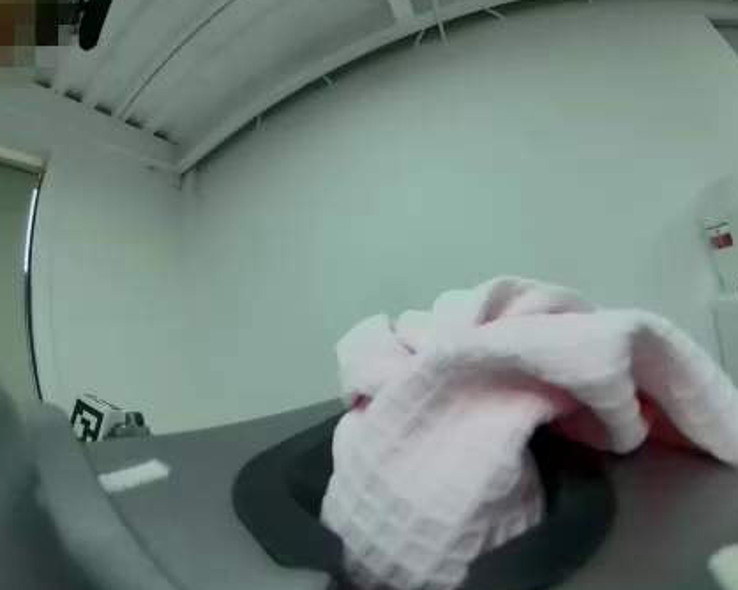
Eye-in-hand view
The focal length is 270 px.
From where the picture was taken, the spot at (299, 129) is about 169 cm away.
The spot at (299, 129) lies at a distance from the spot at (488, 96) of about 127 cm.
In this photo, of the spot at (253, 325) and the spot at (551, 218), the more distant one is the spot at (253, 325).
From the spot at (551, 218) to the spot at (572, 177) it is 25 cm.
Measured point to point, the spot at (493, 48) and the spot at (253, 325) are 236 cm apart.
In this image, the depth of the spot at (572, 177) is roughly 98 cm.
